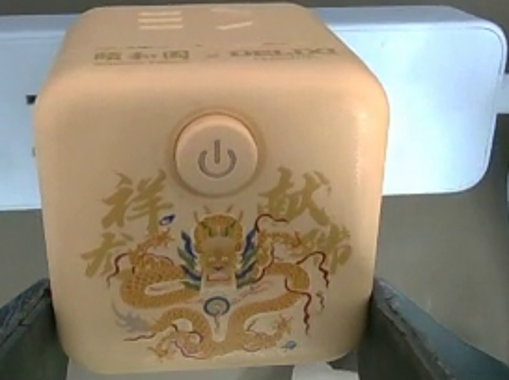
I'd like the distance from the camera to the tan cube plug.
Approximately 0.114 metres.
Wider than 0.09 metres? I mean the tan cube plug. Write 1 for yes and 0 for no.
0
